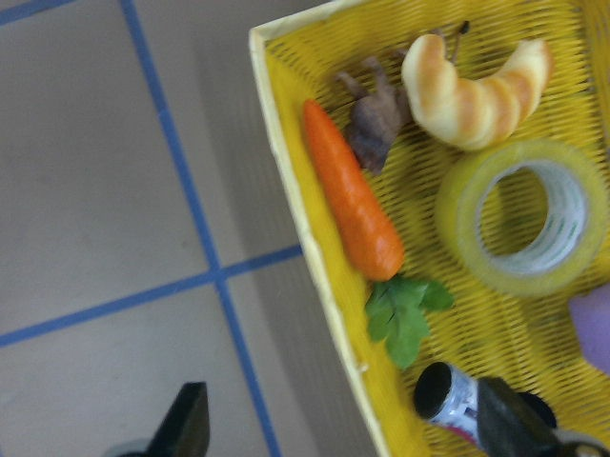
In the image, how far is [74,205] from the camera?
0.357 m

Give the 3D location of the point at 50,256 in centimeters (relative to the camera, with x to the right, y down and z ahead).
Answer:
(-21.5, 2.6, 36.3)

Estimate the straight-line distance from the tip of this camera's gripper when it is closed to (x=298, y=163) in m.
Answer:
0.181

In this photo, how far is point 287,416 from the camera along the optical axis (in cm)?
39.3

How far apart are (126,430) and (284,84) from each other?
0.327 m

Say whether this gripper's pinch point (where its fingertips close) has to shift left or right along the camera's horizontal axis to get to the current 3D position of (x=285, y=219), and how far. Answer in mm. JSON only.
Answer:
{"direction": "left", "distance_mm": 32}

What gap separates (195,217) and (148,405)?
0.569 ft

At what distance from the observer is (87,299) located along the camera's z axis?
0.370 meters

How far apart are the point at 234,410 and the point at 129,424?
94 millimetres

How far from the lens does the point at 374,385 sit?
12.78 inches

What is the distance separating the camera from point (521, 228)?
0.371 meters

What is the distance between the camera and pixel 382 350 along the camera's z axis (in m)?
0.350

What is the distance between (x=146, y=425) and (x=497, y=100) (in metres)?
0.390

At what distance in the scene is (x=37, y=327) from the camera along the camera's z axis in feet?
1.220

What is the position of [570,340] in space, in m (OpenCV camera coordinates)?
(0.230, 0.102, 0.388)

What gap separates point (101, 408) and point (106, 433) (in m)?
0.024

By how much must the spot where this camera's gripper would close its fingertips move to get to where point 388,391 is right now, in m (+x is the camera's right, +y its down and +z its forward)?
(0.050, 0.069, 0.183)

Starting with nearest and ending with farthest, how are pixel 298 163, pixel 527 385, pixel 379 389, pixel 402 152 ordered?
pixel 298 163 < pixel 379 389 < pixel 402 152 < pixel 527 385

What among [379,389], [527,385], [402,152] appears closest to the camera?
[379,389]

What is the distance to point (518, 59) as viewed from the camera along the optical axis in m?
0.321

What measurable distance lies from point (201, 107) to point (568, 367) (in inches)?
15.28

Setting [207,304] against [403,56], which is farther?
[207,304]

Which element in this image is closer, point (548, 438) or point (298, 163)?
point (548, 438)

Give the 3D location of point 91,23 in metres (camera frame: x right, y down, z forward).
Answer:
(-0.167, -0.155, 0.335)

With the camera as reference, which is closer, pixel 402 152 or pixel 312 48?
pixel 312 48

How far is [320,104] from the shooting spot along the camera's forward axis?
0.349m

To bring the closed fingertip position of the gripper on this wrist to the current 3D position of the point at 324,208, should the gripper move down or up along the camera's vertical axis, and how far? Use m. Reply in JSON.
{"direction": "up", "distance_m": 0.072}
